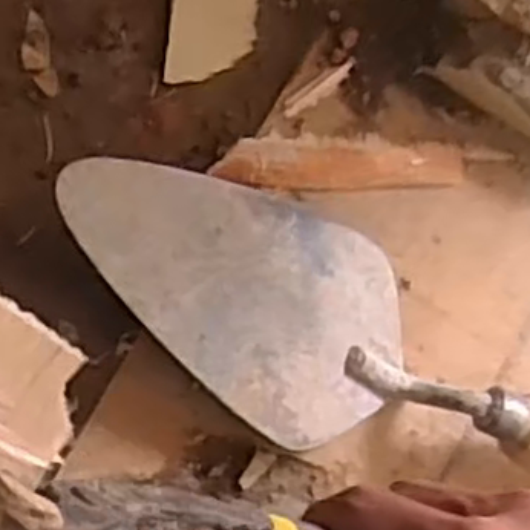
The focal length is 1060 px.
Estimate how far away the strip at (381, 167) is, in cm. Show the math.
Edge pixels: (217, 161), (512, 159)
Physical span ≈ 12.3 cm
Span in the image = √((512 - 217)² + (161 - 159)²) = 295 px
Distance from the camera = focal length · physical span / span in the image = 1060 · 12.3 / 295 = 44.2 cm
